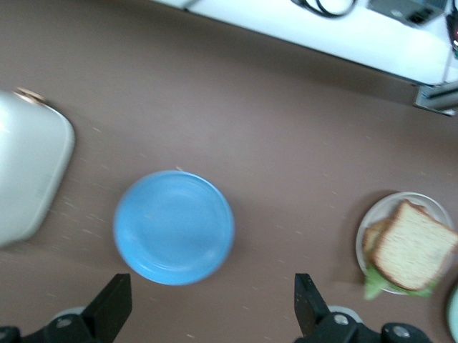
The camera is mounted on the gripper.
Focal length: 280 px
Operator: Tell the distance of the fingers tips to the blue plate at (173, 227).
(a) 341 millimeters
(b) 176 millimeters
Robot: a
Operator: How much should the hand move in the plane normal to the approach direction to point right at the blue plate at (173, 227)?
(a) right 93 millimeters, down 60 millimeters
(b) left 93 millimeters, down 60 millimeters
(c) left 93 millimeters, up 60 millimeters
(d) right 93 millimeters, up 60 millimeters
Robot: b
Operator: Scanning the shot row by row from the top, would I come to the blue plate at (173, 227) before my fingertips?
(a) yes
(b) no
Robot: a
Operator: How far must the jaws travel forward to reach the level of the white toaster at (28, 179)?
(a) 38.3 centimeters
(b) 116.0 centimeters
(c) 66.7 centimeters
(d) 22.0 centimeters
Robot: d
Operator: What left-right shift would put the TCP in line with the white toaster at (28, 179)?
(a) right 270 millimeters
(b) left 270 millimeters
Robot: b
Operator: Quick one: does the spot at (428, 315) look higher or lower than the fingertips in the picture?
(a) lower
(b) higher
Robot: a
